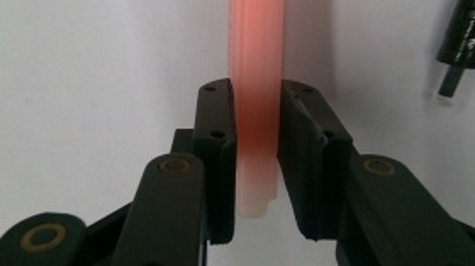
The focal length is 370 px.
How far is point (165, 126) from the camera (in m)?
0.15
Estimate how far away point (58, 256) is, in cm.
5.5
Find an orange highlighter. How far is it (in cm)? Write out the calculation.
Pixel: (257, 33)
Edges: (229, 60), (282, 60)
Span in the image = 282 − 229 = 53 px
Physical span ≈ 1.3 cm
Depth = focal length × physical span / span in the image = 370 × 1.3 / 53 = 9.1 cm
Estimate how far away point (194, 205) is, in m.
0.06
